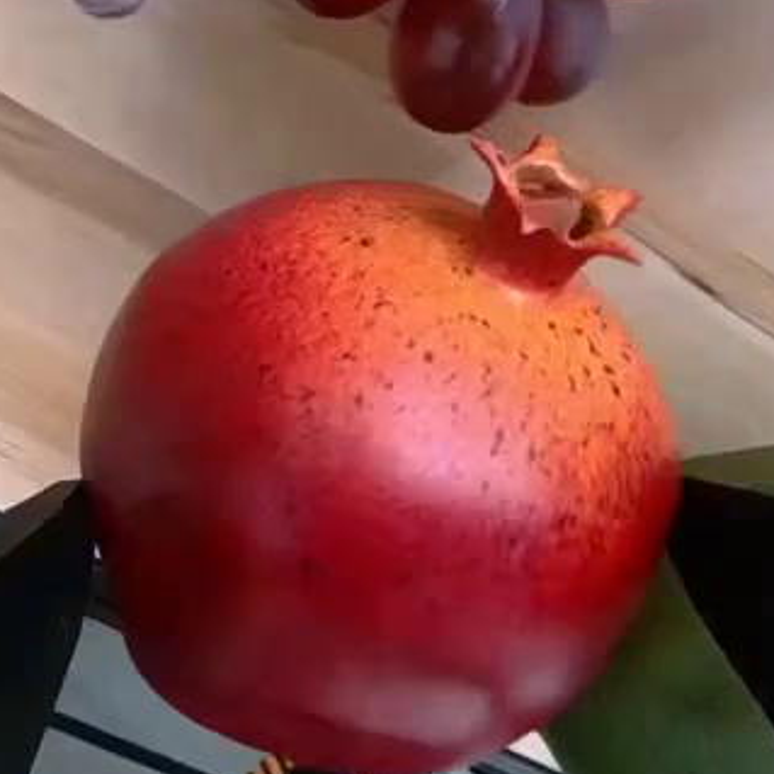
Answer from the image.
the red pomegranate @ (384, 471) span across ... 7.0 centimeters
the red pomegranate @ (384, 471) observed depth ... 7.9 centimeters
